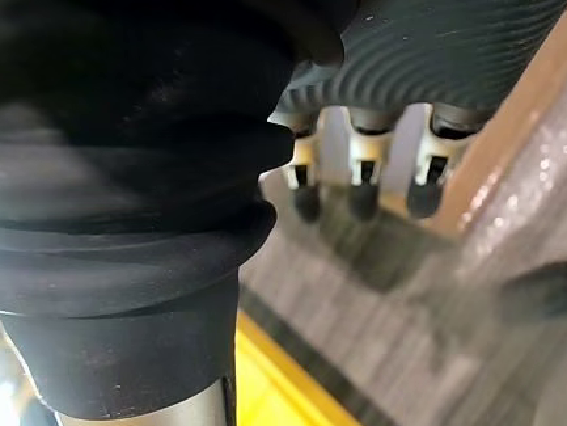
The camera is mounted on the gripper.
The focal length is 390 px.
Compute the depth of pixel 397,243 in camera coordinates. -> 63.6cm
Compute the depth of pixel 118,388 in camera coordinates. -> 7.0cm
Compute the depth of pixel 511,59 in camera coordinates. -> 9.7cm
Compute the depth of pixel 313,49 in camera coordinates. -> 6.8cm
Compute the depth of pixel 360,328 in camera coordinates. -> 65.0cm
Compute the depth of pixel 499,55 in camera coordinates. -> 9.4cm
